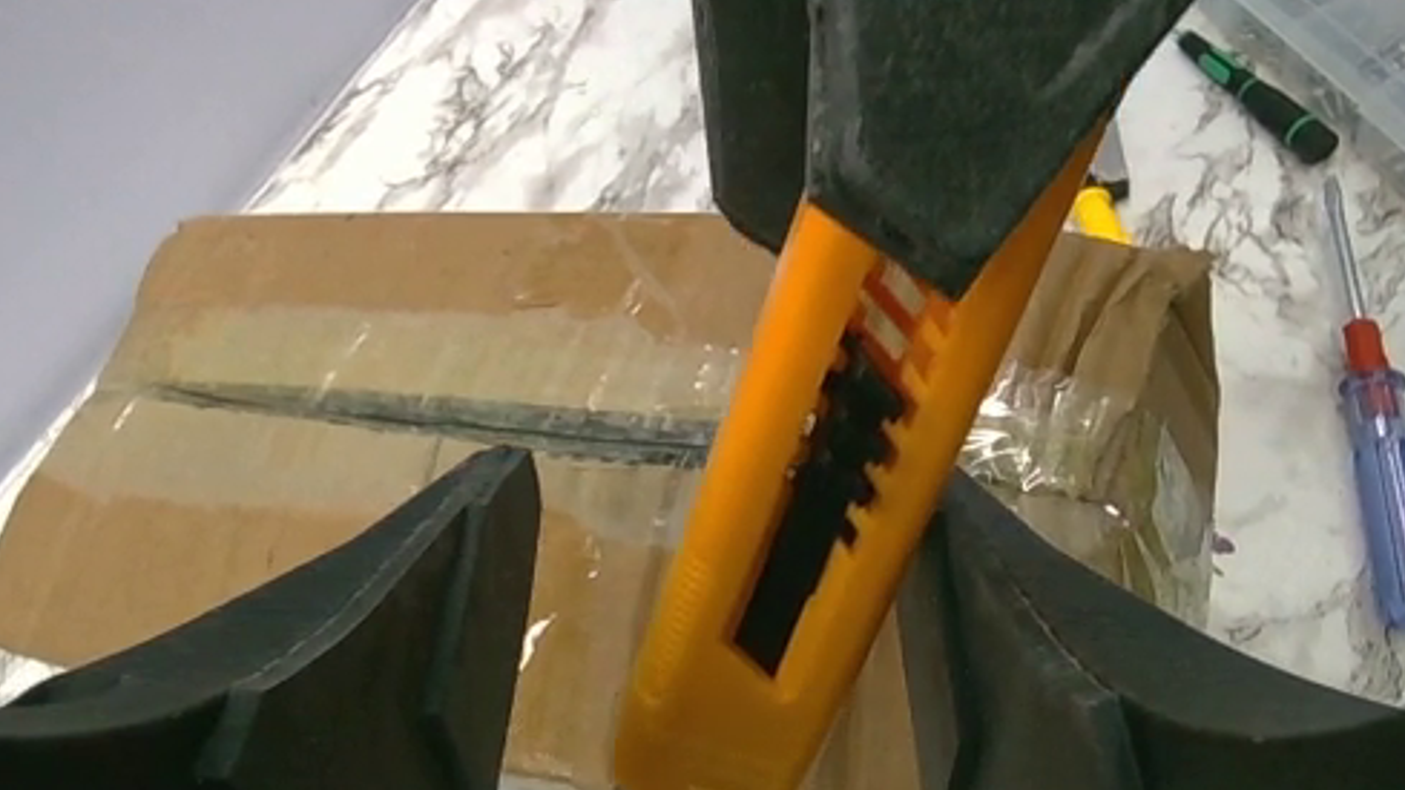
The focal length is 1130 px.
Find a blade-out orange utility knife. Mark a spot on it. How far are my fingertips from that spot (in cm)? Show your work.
Where the fingertips would meet: at (711, 481), depth ≈ 14.9 cm
Blade-out orange utility knife: at (872, 369), depth ≈ 10.7 cm
Ahead = object depth - fingertip depth = 10.7 - 14.9 = -4.2 cm
Right of the fingertips ≈ 1.7 cm
Down from the fingertips ≈ -1.6 cm
Straight-line distance = √(ahead² + right² + down²) = √((-4.2)² + 1.7² + (-1.6)²) = 4.8 cm
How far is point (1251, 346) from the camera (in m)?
0.461
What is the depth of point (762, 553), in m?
0.115
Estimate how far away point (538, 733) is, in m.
0.228
